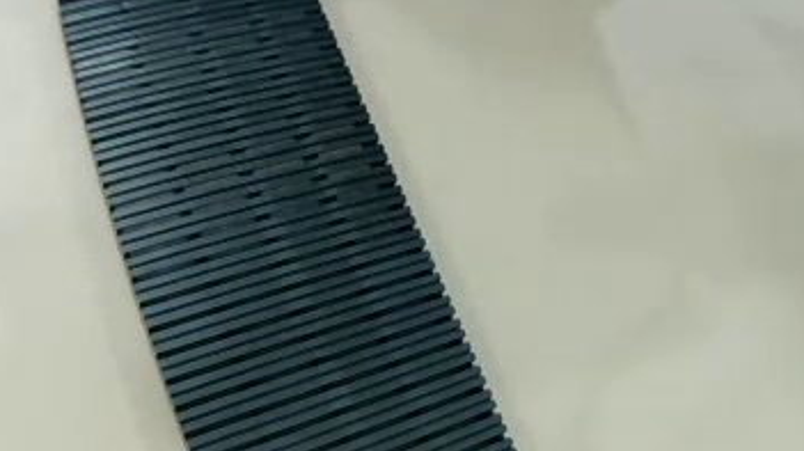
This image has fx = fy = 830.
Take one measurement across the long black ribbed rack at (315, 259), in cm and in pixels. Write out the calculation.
True size ≈ 17.3 cm
Opposite edges: (150, 333), (410, 218)
Size in the image = √((410 - 150)² + (333 - 218)²) = 284 px
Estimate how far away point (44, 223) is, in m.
0.455
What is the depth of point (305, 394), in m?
0.459
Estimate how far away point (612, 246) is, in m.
0.590
